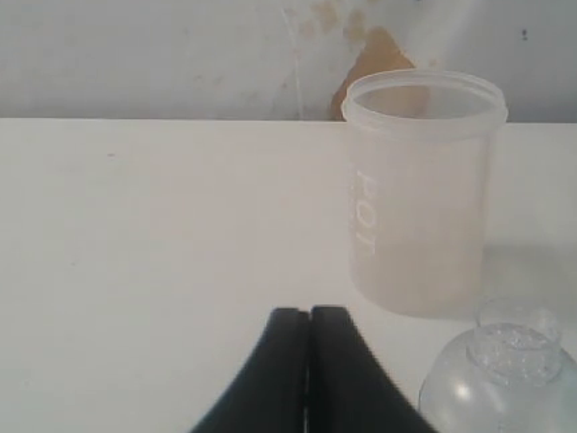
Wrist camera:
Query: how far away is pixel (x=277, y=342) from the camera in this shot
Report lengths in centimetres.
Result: That's 10.1 centimetres.
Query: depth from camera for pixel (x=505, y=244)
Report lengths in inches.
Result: It's about 20.0 inches away.
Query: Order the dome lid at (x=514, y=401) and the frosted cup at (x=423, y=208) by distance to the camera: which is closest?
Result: It looks like the dome lid is nearer.
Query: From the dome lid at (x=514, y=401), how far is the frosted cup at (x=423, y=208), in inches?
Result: Around 4.9 inches.
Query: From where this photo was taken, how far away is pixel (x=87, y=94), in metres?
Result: 0.777 metres from the camera.
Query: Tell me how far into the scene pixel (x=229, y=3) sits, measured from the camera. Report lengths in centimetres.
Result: Roughly 70.8 centimetres from the viewpoint.
